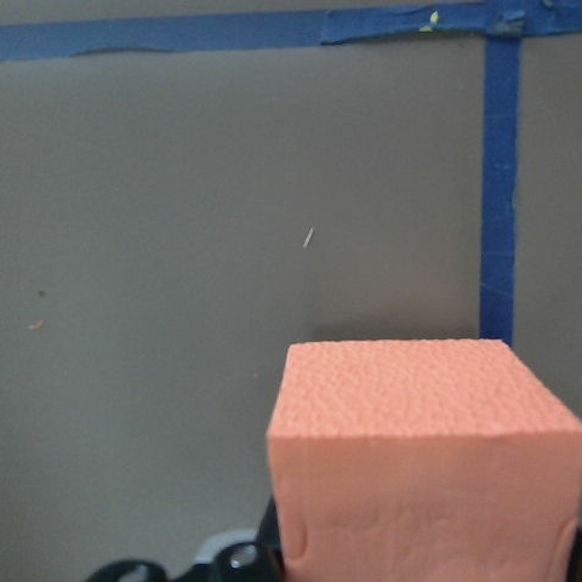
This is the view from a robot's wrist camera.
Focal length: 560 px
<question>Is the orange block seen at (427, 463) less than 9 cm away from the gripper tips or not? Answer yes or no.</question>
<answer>Yes.</answer>
